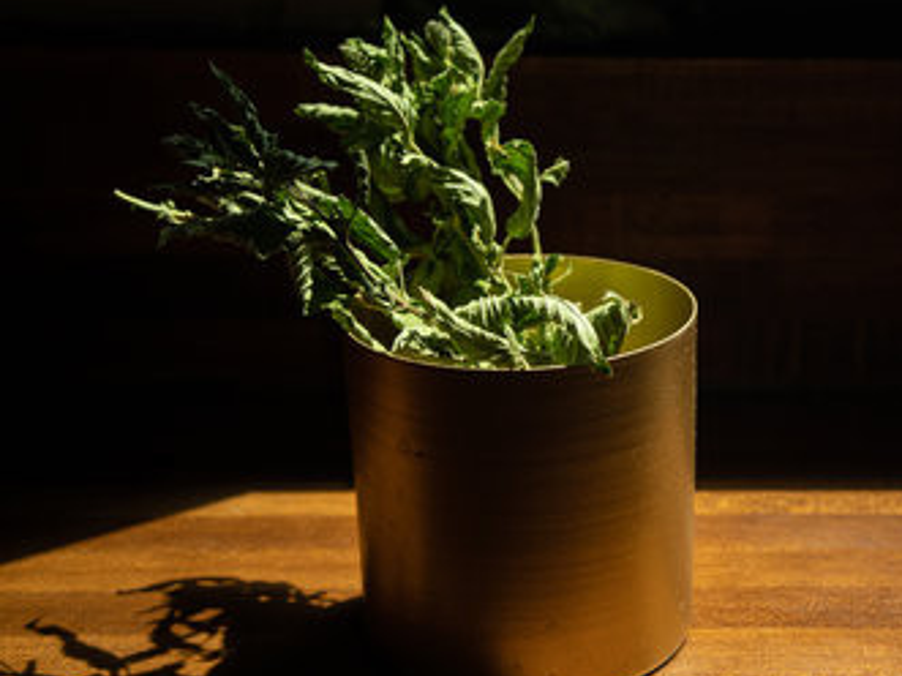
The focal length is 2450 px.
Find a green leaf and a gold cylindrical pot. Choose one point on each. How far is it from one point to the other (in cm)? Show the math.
Green leaf: pixel (540, 328), depth ≈ 86.4 cm
Gold cylindrical pot: pixel (532, 508), depth ≈ 84.4 cm
Gap in the image plane ≈ 6.2 cm
Depth gap = 86.4 - 84.4 = 2.0 cm
Total distance = √(gap in the image plane² + depth gap²) = √(6.2² + 2.0²) = 6.5 cm
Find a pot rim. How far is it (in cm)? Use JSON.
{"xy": [557, 369], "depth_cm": 82.7}
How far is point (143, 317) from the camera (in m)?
1.151
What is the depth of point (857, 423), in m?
1.131
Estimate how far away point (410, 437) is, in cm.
84.6
